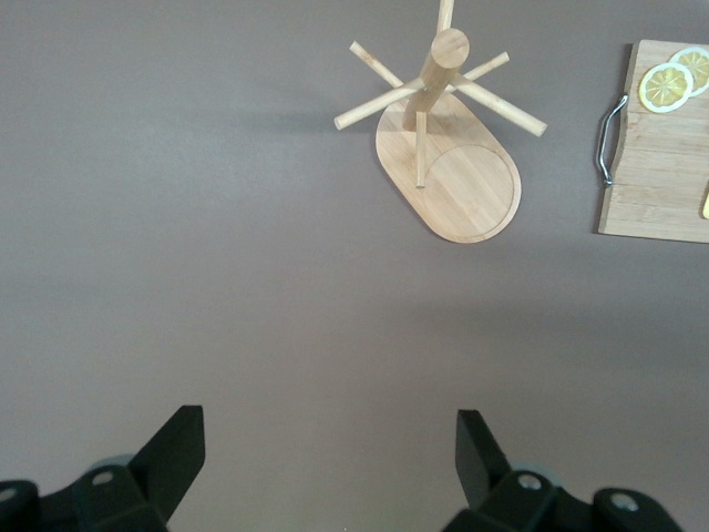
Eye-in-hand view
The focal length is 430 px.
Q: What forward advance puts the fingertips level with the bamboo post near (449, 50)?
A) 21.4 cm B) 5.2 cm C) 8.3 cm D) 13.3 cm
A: D)
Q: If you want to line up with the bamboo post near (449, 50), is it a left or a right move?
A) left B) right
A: B)
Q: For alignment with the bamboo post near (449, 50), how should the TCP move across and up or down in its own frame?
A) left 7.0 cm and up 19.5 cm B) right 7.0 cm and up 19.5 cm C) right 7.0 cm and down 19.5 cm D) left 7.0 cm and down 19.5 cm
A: B)
